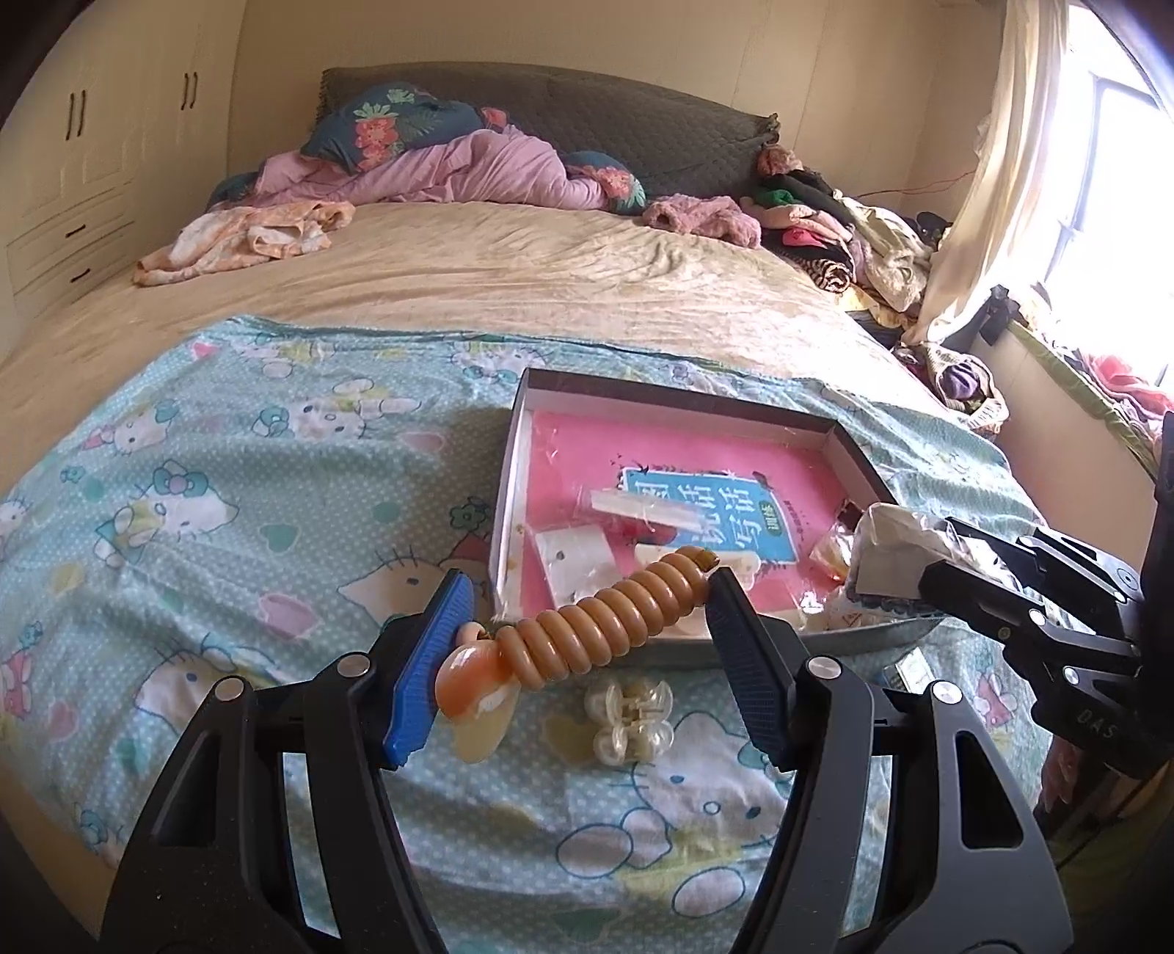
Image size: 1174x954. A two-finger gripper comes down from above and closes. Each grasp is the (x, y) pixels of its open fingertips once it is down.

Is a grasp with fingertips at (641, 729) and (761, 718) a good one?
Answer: No

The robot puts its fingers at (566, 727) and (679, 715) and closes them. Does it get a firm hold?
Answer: Yes

